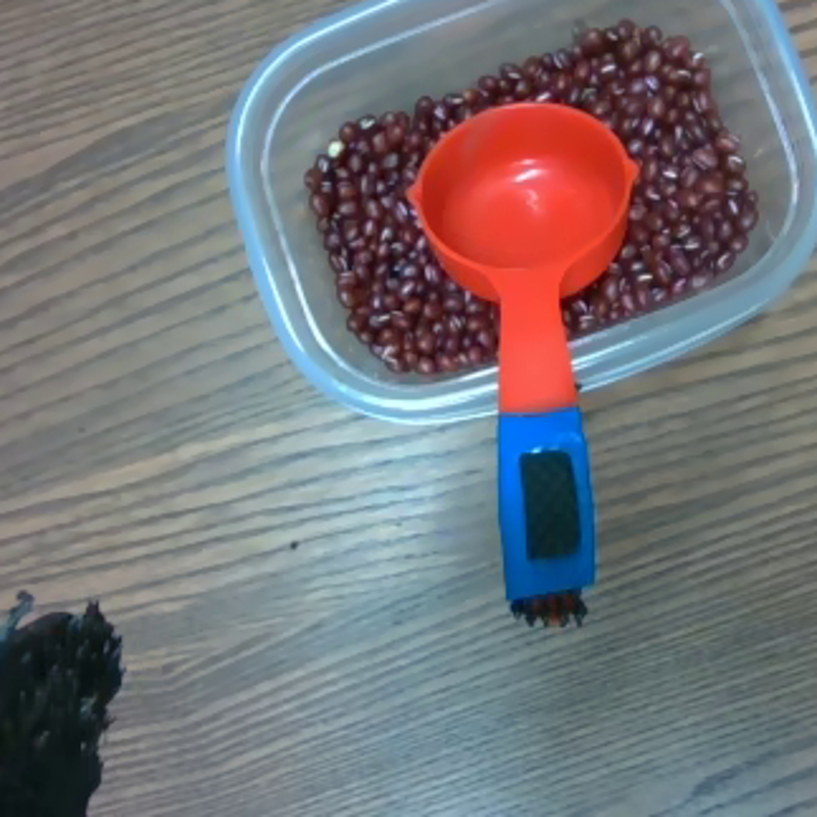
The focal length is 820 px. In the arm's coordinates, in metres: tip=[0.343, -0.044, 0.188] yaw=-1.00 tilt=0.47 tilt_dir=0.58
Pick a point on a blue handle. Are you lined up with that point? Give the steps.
Blue handle: at (545, 476)
Where the gripper would land: (521, 520)
Offset right in the image: about 0.006 m
Offset up in the image: about 0.011 m
Image right, in the arm's axes = (cos(yaw), sin(yaw)) = (cos(-1.00), sin(-1.00)) = (0.540, -0.841)
Image up, in the arm's axes = (-sin(yaw), cos(yaw)) = (0.841, 0.540)
Move = offset right * image right + offset up * image up = 0.006 * (0.540, -0.841) + 0.011 * (0.841, 0.540) = (0.012, 0.001) m
Target = tip + move = (0.343, -0.044) + (0.012, 0.001) = (0.355, -0.043) m
Length of the move = sqrt(0.012^2 + 0.001^2) = 0.012 m
Lined up (within 0.02 m)? 0.012 < 0.02, so yes
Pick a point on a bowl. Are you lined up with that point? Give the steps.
Bowl: at (416, 41)
Where the gripper would land: (521, 520)
Offset right in the image: about -0.033 m
Offset up in the image: about 0.133 m
Image right, in the arm's axes = (cos(yaw), sin(yaw)) = (cos(-1.00), sin(-1.00)) = (0.540, -0.841)
Image up, in the arm's axes = (-sin(yaw), cos(yaw)) = (0.841, 0.540)
Move = offset right * image right + offset up * image up = -0.033 * (0.540, -0.841) + 0.133 * (0.841, 0.540) = (0.094, 0.100) m
Target = tip + move = (0.343, -0.044) + (0.094, 0.100) = (0.437, 0.056) m
Length of the move = sqrt(0.094^2 + 0.100^2) = 0.137 m
Lined up (within 0.02 m)? 0.137 >= 0.02, so no
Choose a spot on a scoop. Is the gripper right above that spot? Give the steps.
Scoop: at (517, 196)
Where the gripper would land: (521, 520)
Offset right in the image: about -0.003 m
Offset up in the image: about 0.095 m
Image right, in the arm's axes = (cos(yaw), sin(yaw)) = (cos(-1.00), sin(-1.00)) = (0.540, -0.841)
Image up, in the arm's axes = (-sin(yaw), cos(yaw)) = (0.841, 0.540)
Move = offset right * image right + offset up * image up = -0.003 * (0.540, -0.841) + 0.095 * (0.841, 0.540) = (0.078, 0.054) m
Target = tip + move = (0.343, -0.044) + (0.078, 0.054) = (0.421, 0.010) m
Length of the move = sqrt(0.078^2 + 0.054^2) = 0.095 m
Lined up (within 0.02 m)? 0.095 >= 0.02, so no
